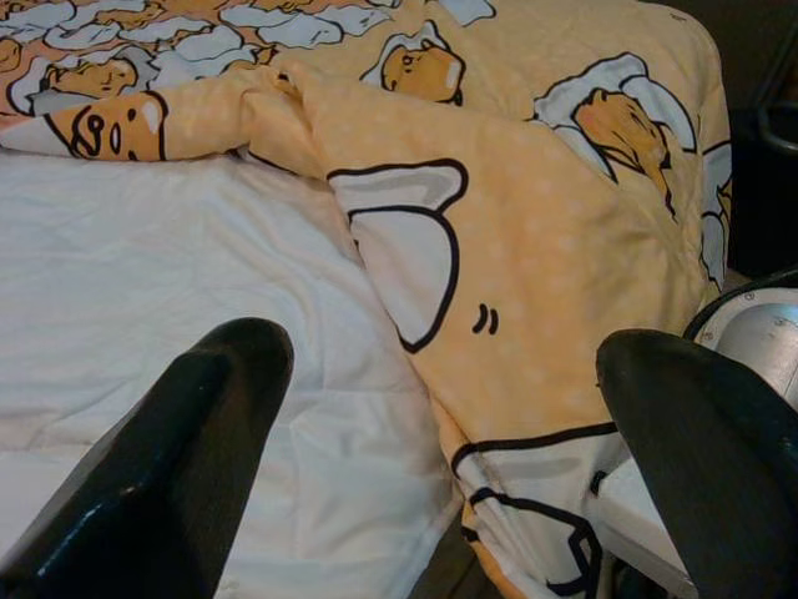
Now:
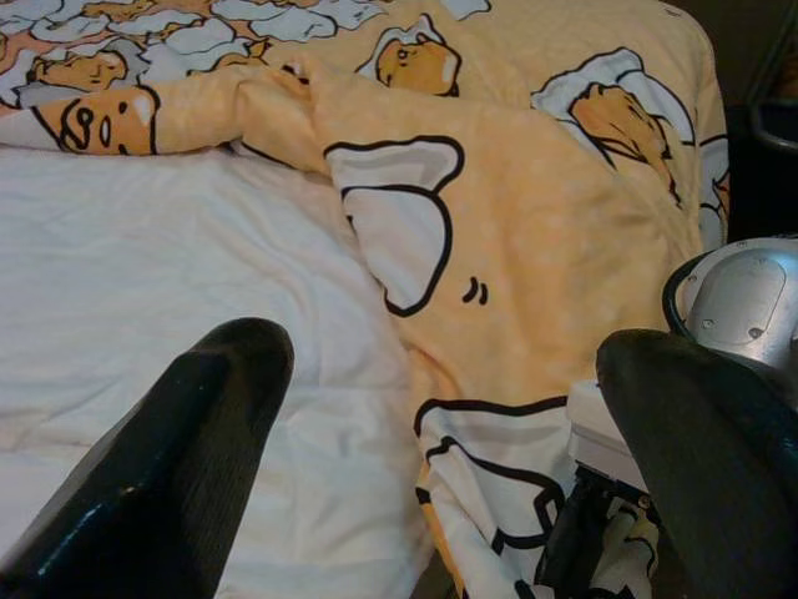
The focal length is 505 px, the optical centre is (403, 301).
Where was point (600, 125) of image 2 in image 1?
[602, 132]
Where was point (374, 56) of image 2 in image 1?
[380, 63]
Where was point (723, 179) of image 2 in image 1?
[726, 185]
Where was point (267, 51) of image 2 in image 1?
[274, 58]
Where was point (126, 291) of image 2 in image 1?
[135, 294]
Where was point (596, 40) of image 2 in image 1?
[600, 45]
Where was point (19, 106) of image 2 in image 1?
[32, 113]
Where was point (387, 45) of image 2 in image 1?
[392, 51]
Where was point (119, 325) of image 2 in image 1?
[127, 327]
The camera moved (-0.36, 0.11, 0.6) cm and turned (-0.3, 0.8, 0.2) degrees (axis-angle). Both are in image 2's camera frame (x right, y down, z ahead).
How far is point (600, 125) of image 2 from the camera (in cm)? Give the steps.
In image 1: (602, 132)
Lens distortion: small
With the camera's turn undone = (602, 132) rotated by (0.3, -0.8, -0.2) degrees = (594, 129)
Parallax in x = 594 - 600 = -6 px, too small to triangulate
Depth ~ 52.2 cm
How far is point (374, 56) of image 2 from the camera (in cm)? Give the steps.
In image 1: (380, 63)
Lens distortion: small
With the camera's turn undone = (380, 63) rotated by (0.3, -0.8, -0.2) degrees = (372, 60)
Parallax in y = 60 - 56 = 4 px, too small to triangulate
Depth ~ 58.4 cm
